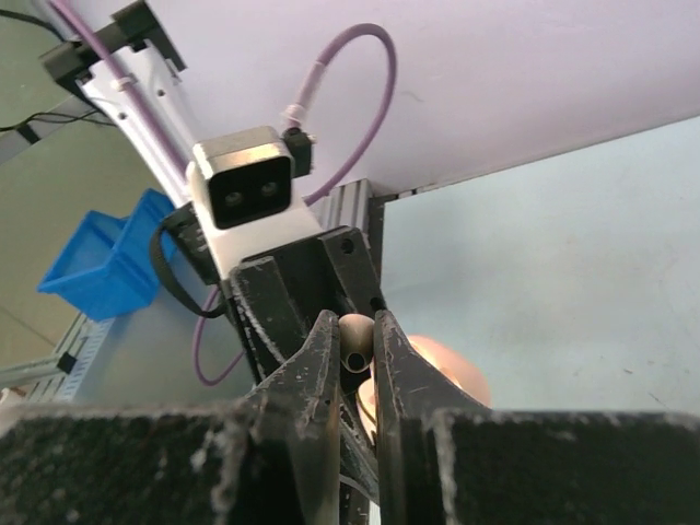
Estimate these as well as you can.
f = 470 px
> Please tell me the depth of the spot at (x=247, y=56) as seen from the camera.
Around 26.9 inches.
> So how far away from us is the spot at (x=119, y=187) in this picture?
Around 58.0 inches.
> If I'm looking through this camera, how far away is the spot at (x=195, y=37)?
Around 26.4 inches.
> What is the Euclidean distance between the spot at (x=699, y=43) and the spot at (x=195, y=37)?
Around 27.1 inches.
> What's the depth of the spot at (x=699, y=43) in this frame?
Around 24.0 inches.
